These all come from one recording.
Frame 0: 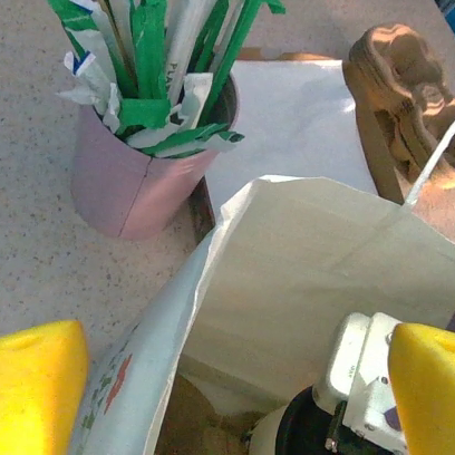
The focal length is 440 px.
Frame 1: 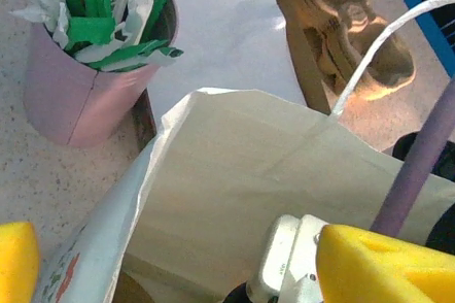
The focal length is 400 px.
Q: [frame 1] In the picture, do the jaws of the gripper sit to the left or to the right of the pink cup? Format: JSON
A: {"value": "right"}
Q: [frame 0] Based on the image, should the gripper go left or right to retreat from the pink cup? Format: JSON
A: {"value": "right"}
